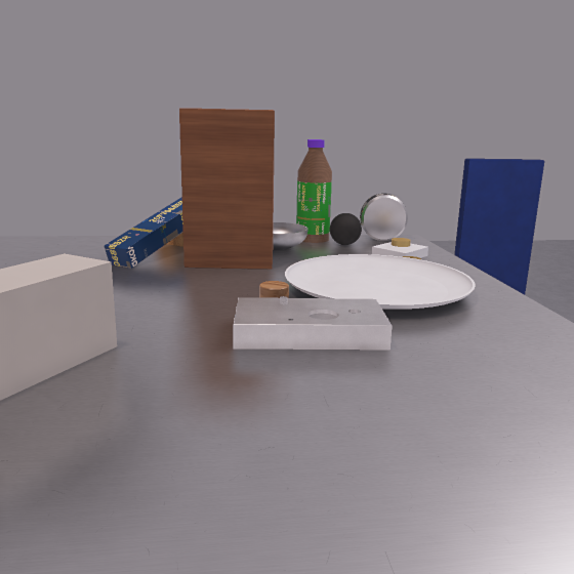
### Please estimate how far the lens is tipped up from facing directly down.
73 degrees.

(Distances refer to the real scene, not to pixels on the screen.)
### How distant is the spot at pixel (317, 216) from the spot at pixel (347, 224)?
6.4 cm.

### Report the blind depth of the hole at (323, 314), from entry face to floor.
0.4 cm.

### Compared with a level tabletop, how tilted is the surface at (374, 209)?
90 degrees.

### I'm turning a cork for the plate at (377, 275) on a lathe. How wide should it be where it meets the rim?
23.8 cm.

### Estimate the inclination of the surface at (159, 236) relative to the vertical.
0 degrees.

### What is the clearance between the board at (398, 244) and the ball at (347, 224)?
5.5 cm.

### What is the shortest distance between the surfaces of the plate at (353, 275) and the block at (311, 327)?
0.5 cm.

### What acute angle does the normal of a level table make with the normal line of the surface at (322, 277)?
2 degrees.

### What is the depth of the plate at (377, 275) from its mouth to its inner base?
1.4 cm.

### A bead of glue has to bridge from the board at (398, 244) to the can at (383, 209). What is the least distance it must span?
6.6 cm.

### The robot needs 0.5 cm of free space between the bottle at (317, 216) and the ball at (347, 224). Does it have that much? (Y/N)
Y.

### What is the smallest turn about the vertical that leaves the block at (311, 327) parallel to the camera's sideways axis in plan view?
2 degrees.

